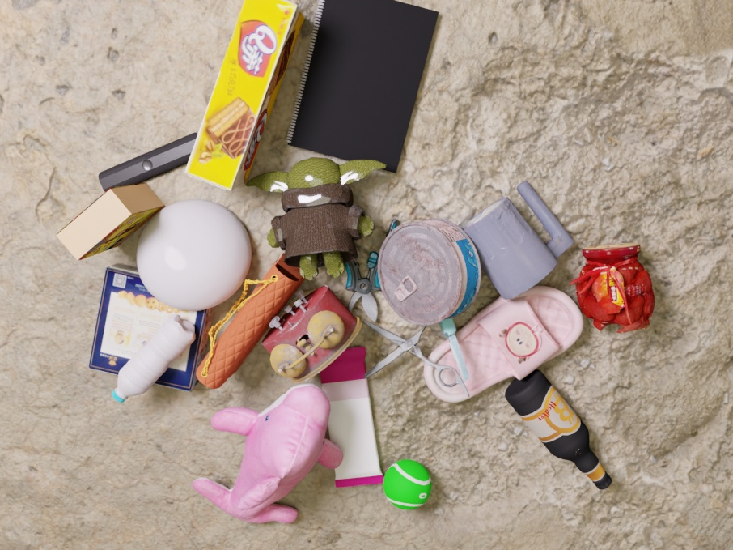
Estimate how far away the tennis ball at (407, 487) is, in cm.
100.2
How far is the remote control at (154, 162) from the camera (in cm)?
97.8
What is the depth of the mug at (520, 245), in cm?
94.3
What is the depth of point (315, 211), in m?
0.895
